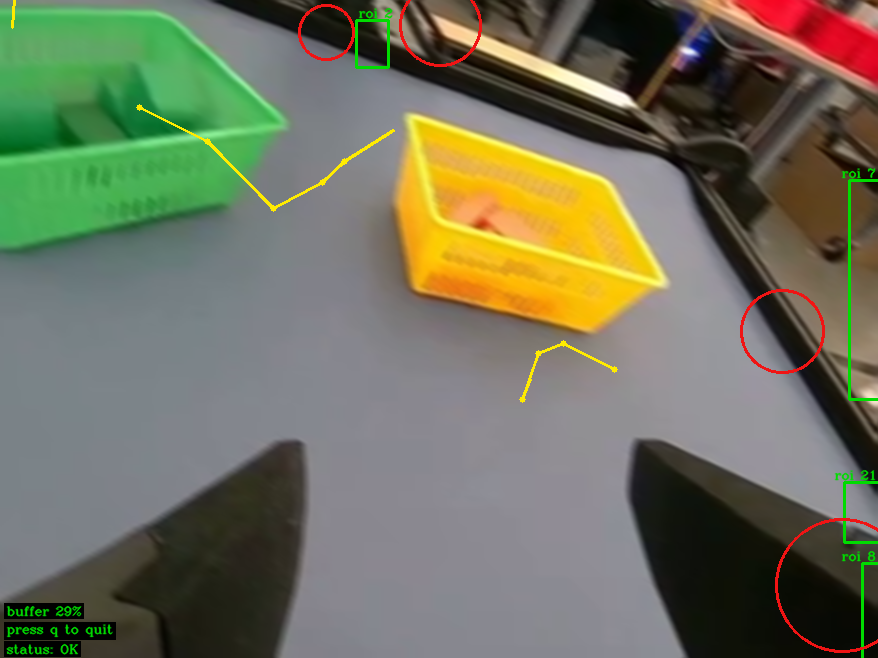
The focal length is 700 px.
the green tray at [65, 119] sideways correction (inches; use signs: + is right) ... -7.2
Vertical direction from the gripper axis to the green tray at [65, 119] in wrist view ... up
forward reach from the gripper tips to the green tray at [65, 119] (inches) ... 10.9
